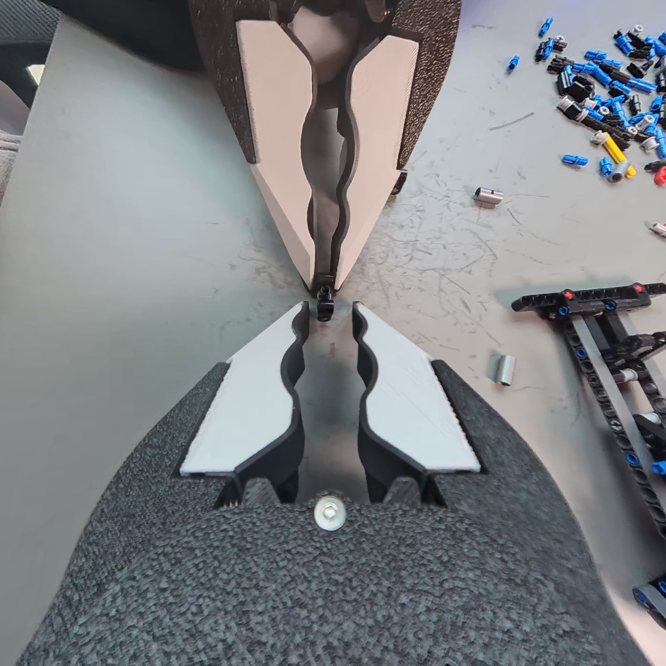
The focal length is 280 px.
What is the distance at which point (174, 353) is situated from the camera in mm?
142

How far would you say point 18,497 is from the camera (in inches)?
4.74

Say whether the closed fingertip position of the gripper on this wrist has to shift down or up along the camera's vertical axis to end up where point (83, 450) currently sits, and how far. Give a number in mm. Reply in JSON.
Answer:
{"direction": "down", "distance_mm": 68}

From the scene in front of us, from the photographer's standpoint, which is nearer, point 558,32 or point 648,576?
point 648,576

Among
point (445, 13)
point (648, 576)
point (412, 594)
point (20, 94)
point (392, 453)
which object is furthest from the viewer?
point (20, 94)

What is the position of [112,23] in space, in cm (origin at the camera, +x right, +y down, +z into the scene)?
(-13.7, -19.2, 17.3)

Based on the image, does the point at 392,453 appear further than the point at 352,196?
No

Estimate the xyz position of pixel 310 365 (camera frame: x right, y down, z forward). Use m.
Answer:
(-0.012, 0.017, 0.149)

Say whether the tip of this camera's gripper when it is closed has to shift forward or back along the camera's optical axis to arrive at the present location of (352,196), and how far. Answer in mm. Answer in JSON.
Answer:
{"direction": "back", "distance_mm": 26}

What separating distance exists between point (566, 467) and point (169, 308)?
23.0 cm

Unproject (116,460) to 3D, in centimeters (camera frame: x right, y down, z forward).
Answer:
(-10.0, 5.8, 12.8)

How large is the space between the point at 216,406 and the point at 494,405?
0.15m

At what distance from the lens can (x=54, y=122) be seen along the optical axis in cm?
16.4

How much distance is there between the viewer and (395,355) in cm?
9.7

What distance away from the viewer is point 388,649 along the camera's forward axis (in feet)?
0.12

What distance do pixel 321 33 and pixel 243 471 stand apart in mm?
163

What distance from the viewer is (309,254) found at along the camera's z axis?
5.39 inches

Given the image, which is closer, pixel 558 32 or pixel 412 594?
pixel 412 594

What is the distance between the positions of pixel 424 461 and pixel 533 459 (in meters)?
0.03

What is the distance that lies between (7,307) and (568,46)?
1.440 feet

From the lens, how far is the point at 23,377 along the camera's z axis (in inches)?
5.17

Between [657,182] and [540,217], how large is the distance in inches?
4.29

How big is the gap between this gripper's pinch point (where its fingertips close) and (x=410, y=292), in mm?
49

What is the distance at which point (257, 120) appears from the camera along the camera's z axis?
0.11 metres

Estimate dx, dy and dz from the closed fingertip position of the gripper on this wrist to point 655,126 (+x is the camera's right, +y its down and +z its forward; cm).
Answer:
(26.1, -15.3, 7.4)

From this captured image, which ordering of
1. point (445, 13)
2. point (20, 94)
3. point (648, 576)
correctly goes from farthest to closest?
point (20, 94), point (648, 576), point (445, 13)

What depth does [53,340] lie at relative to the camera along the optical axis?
13.7 cm
